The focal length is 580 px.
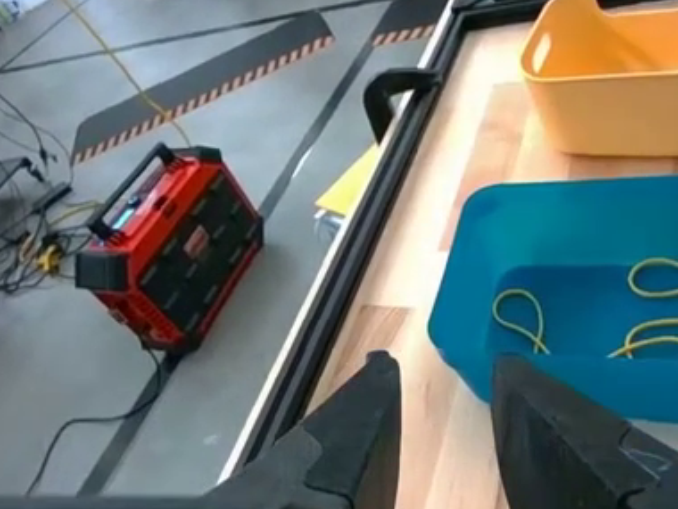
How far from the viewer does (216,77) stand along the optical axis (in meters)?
3.148

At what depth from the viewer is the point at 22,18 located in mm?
5608

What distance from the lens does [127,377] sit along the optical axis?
1.796 meters

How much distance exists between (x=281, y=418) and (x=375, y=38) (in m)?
2.648

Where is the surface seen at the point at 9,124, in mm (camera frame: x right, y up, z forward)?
(-1929, 763, 3615)

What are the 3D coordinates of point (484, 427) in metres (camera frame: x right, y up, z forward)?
(0.083, -0.099, 0.321)

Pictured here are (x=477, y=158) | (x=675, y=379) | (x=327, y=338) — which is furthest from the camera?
(x=477, y=158)

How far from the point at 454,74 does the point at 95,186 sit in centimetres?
250.2

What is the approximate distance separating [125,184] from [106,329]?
23.47 inches

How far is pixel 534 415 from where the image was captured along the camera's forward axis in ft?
0.255

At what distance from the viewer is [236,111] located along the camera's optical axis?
277.4cm

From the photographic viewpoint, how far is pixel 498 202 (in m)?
0.362

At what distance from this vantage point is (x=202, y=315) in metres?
1.743

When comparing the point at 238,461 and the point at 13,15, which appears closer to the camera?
the point at 238,461

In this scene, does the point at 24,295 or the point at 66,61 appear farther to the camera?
the point at 66,61

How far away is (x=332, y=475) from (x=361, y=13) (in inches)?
126.81

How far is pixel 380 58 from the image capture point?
259.0 cm

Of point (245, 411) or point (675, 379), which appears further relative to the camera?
point (245, 411)

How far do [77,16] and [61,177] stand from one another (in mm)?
2413

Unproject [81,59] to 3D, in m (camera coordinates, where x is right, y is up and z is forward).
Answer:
(-1.778, 1.348, 4.236)

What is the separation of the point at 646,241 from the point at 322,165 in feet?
6.164

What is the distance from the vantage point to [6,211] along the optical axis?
2.952m

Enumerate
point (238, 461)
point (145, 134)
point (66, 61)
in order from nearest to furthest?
point (238, 461)
point (145, 134)
point (66, 61)
